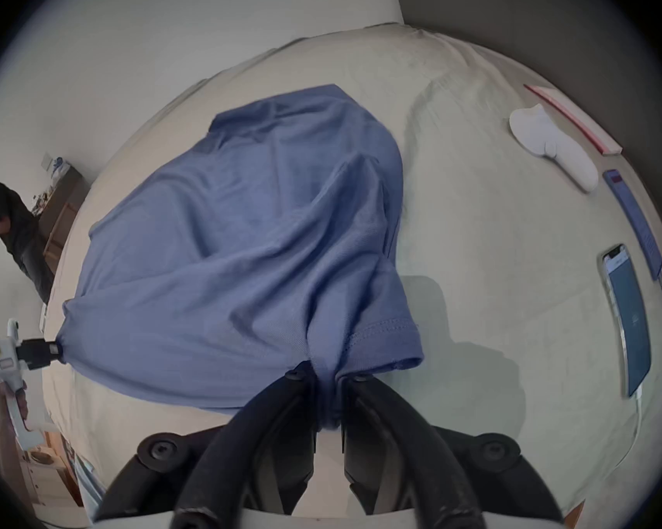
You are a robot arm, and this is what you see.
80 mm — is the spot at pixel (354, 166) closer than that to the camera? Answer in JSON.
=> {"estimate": false}
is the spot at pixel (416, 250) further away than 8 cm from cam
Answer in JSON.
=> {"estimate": true}
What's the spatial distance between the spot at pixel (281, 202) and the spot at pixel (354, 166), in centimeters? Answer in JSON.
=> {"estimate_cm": 6.9}
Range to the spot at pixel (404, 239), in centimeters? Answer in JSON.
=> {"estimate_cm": 15.6}
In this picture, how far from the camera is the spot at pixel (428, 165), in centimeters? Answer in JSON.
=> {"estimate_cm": 18.1}
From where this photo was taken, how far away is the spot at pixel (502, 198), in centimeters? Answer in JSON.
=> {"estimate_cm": 15.1}
